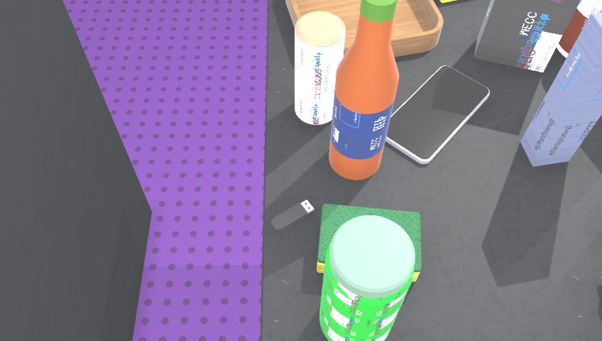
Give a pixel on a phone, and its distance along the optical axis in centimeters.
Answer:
(434, 114), 67.1 centimeters

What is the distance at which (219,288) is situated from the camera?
1.392 metres

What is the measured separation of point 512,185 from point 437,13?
259 millimetres

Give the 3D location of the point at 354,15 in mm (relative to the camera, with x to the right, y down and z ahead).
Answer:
(75, -218, 778)

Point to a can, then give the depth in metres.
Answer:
(316, 65), 0.583 metres

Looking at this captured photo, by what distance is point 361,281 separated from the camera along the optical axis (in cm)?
39.8

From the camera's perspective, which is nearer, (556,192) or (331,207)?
(331,207)

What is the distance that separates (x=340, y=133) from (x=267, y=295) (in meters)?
0.179

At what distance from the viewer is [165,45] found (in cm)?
188.1

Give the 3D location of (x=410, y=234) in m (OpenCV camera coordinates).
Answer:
(0.110, 0.064, 0.555)

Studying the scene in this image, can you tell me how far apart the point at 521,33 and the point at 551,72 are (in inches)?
3.12

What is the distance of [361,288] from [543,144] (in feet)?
1.077

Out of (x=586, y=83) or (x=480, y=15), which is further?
(x=480, y=15)

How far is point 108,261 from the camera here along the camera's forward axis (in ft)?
3.786

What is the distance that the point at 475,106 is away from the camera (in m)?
0.679

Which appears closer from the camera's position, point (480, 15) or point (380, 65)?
point (380, 65)

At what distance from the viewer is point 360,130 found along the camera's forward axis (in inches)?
21.72

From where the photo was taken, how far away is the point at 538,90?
2.315 ft

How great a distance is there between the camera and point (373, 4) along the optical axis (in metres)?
0.444
